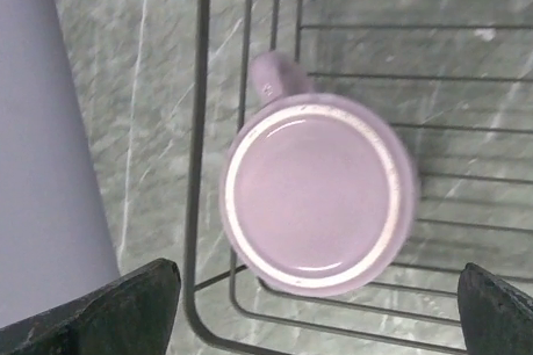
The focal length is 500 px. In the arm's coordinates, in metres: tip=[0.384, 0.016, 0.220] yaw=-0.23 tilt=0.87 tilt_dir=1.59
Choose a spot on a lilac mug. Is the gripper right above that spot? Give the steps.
Lilac mug: pixel (318, 175)
Where the gripper would land: (380, 237)
Error right in the picture ≈ -0.032 m
Error up in the picture ≈ 0.030 m
Picture right, in the arm's axes = (cos(yaw), sin(yaw)) = (cos(-0.23), sin(-0.23)) = (0.974, -0.228)
Picture up, in the arm's axes = (-sin(yaw), cos(yaw)) = (0.228, 0.974)
Move = error right * picture right + error up * picture up = -0.032 * (0.974, -0.228) + 0.030 * (0.228, 0.974) = (-0.024, 0.037) m
Goal = tip + move = (0.384, 0.016) + (-0.024, 0.037) = (0.360, 0.053) m
Length of the move = sqrt((-0.024)^2 + 0.037^2) = 0.044 m
Lined up (within 0.02 m)? 0.044 >= 0.02, so no
